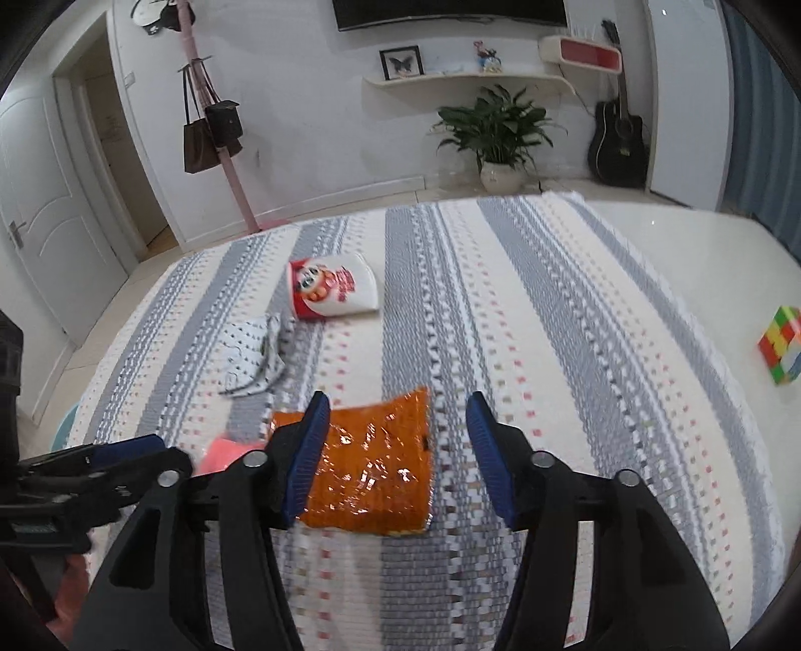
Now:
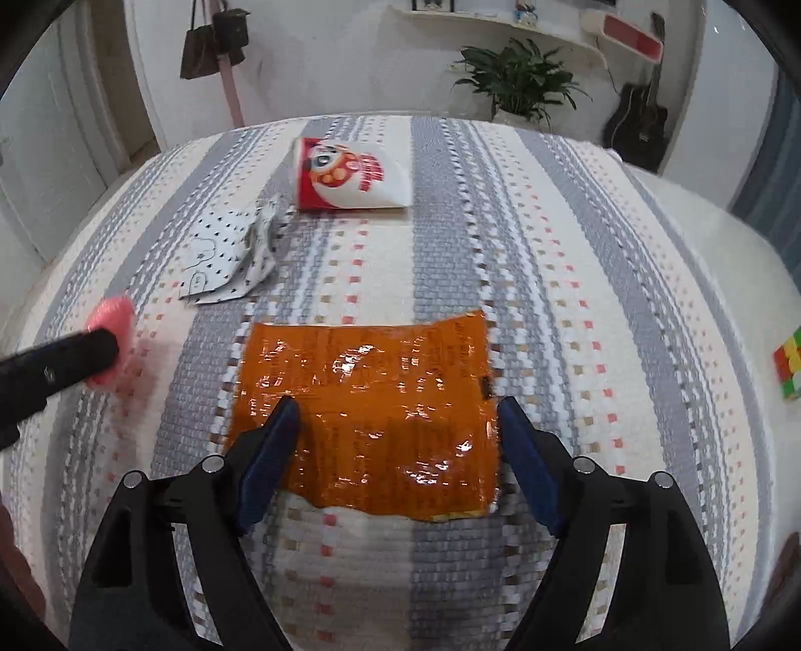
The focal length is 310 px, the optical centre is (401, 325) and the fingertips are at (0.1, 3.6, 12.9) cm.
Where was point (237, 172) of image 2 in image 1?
[249, 282]
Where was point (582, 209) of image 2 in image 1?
[532, 272]
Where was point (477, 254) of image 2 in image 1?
[431, 338]
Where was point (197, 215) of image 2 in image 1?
[222, 324]
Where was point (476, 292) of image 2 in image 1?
[428, 370]
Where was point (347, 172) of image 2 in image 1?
[327, 289]
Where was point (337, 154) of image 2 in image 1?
[318, 274]
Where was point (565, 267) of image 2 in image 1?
[505, 334]
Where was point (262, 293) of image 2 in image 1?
[278, 386]
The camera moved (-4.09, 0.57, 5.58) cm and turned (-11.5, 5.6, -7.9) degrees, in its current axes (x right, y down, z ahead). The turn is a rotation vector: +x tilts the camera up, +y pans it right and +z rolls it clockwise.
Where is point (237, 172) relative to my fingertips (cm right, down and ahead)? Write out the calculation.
Match in image 1: (249, 282)
Lens distortion: too large to triangulate
Depth ≈ 23.1 cm
Right of the camera ≈ -15.1 cm
Down from the camera ≈ -14.2 cm
Offset = (right, down, depth) − fingertips = (-15.1, -14.2, 23.1) − (0.1, 3.6, 12.9) = (-15.2, -17.8, 10.2) cm
Is that point where the fingertips would close? no
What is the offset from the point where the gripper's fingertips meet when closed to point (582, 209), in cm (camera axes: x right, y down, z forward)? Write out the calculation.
Match in image 1: (532, 272)
Lens distortion: too large to triangulate
Depth ≈ 19.8 cm
Right of the camera ≈ 14.1 cm
Down from the camera ≈ -9.0 cm
Offset = (right, down, depth) − fingertips = (14.1, -9.0, 19.8) − (0.1, 3.6, 12.9) = (14.0, -12.6, 6.9) cm
Is that point where the fingertips would close? no
